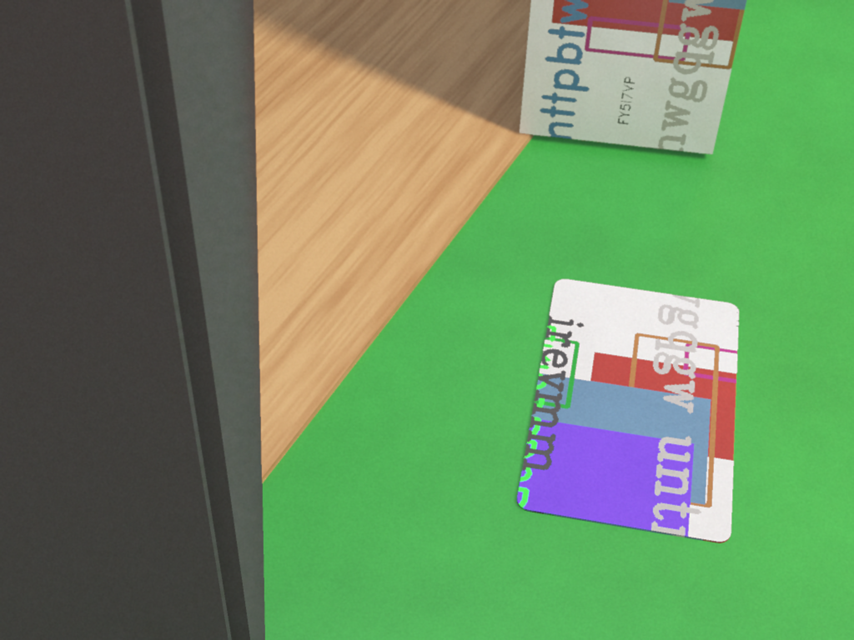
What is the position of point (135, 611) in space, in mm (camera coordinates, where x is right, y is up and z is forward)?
(-51, -51, 233)

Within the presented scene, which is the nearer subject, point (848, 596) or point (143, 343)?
point (143, 343)

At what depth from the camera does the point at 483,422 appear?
35.7 centimetres

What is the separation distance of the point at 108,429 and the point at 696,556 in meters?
0.178

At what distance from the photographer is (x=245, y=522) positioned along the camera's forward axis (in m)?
0.258

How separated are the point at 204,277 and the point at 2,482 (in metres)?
0.047

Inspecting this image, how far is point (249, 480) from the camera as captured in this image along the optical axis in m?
0.282

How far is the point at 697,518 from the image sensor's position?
335 millimetres

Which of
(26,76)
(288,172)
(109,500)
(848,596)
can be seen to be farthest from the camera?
(288,172)

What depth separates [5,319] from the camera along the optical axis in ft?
0.590

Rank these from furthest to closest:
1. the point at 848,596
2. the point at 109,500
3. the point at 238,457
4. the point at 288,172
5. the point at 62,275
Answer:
1. the point at 288,172
2. the point at 848,596
3. the point at 238,457
4. the point at 109,500
5. the point at 62,275

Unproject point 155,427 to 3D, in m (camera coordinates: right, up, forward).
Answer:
(-0.041, -0.016, 0.199)

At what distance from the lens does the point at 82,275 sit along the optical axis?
0.576 feet

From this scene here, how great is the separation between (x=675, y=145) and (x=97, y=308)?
0.949ft

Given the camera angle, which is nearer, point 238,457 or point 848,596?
point 238,457

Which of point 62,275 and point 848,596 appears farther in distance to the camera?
point 848,596

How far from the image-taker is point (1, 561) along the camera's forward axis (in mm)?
219

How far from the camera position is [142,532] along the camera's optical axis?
0.217 metres

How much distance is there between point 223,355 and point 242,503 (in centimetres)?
4.1

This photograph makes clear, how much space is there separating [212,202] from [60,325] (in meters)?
0.043

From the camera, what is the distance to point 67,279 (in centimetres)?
17.6

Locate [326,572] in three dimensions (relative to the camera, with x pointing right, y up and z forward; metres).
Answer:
(-0.024, -0.061, 0.322)

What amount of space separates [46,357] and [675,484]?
19.9 cm
